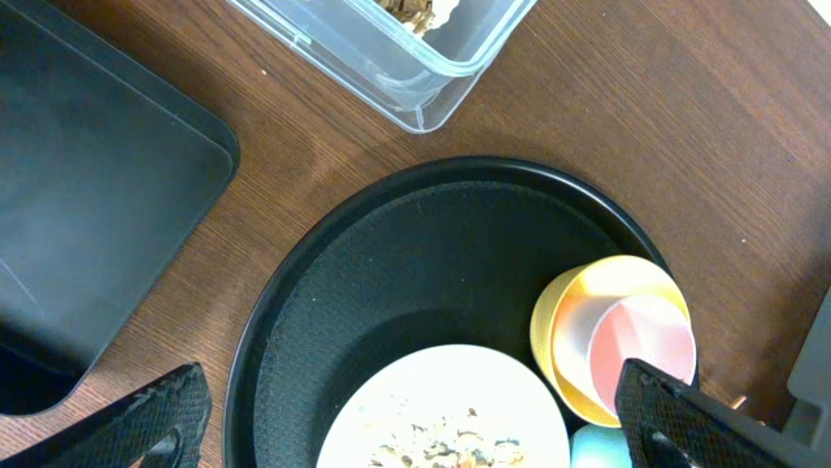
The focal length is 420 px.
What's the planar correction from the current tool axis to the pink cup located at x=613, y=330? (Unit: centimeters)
right 11.6; down 8.6

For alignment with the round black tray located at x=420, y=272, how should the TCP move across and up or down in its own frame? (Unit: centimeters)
right 0.3; down 8.8

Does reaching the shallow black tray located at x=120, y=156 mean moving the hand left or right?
left

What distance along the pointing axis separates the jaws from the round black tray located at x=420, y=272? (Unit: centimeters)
19.4

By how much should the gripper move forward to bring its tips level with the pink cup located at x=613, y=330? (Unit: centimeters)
12.6

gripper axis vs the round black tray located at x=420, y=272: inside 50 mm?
Nope

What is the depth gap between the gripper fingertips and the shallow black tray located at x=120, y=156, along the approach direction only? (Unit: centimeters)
18.4

